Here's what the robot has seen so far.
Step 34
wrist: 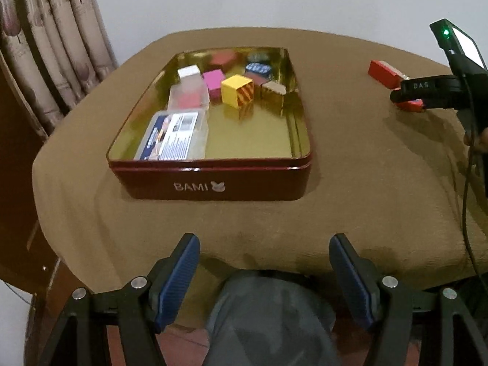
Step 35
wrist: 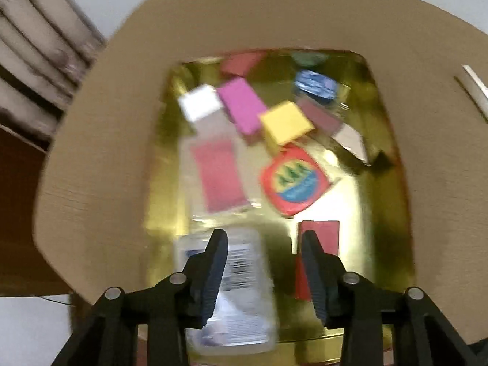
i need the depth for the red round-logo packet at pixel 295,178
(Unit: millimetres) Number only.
159
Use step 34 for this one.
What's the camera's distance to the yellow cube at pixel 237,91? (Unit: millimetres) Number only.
255
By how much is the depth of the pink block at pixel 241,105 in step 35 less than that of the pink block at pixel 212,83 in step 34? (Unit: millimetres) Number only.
102
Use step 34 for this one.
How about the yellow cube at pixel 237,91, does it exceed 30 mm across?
yes
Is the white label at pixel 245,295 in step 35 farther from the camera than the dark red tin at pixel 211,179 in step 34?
no
